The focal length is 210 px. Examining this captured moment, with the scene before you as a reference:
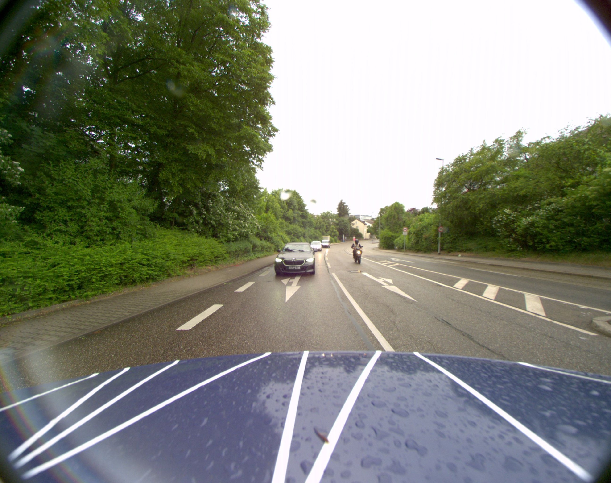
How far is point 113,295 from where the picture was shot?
5929 mm

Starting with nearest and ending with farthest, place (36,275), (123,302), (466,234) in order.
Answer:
1. (36,275)
2. (123,302)
3. (466,234)

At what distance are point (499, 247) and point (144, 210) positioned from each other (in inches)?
882

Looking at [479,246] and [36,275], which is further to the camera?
[479,246]

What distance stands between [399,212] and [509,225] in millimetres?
32964

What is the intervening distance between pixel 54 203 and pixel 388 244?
46783mm

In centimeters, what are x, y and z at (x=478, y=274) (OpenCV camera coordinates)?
(848, 149, 1061)

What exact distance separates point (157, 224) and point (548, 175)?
22.3 metres

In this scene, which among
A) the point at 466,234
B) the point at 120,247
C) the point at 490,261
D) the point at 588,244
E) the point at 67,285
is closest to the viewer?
the point at 67,285

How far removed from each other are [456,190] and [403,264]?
9.42 meters

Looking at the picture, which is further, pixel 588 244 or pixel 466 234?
pixel 466 234

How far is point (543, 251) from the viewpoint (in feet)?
44.8

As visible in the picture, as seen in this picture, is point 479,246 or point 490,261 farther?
point 479,246

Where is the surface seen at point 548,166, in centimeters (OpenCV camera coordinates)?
(1406, -448, 1249)

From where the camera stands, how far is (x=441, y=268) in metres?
12.3

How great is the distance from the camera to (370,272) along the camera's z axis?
11.0 meters

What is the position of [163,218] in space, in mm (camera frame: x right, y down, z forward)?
(-7243, -1257, 10853)

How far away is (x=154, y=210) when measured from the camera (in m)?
7.66

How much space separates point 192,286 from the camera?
25.1 ft

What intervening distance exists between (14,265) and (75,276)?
91 centimetres

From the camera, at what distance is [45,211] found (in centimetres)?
560

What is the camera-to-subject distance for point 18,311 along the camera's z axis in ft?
14.2

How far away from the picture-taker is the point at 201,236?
12.5m
